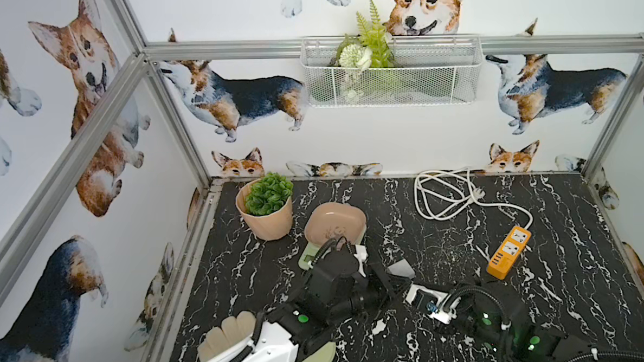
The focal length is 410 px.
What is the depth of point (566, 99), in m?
1.089
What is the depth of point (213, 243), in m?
1.106
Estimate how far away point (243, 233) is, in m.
1.114
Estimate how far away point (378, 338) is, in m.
0.919
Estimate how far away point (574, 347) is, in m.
0.583
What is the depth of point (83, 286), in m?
0.748
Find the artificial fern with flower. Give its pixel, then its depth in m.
(366, 53), 0.832 m
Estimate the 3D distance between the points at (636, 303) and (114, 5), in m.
1.339
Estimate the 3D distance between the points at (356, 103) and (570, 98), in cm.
58.7
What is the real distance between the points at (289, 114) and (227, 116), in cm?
16.8
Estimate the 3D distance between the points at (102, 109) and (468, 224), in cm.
88.8
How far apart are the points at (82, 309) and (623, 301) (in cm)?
114.8
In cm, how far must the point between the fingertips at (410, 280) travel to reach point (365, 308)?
12.9
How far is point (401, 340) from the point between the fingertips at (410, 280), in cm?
20.6
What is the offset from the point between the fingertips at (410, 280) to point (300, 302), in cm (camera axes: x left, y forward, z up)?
18.5, -13.7, -1.1
